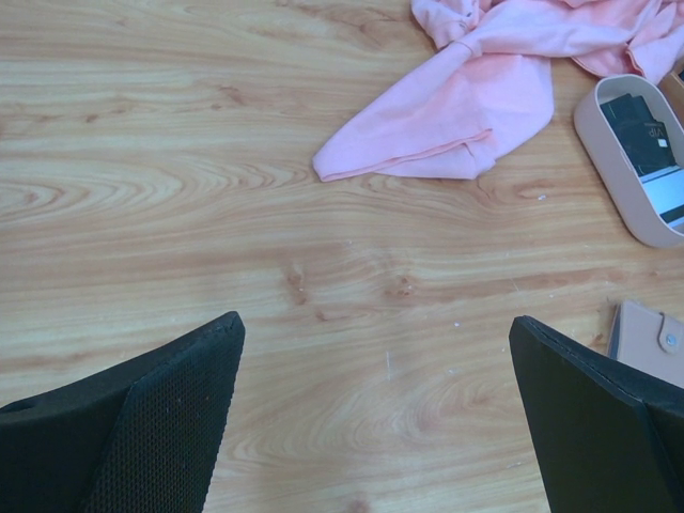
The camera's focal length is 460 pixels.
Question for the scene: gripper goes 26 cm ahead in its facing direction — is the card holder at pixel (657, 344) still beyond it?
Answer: Nope.
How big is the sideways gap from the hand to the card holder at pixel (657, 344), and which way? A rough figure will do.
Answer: 26 cm to the right.
